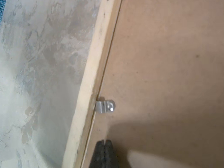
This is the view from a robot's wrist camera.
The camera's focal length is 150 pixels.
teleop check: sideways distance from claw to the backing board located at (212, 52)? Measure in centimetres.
5.3 centimeters right

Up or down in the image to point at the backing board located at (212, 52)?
up

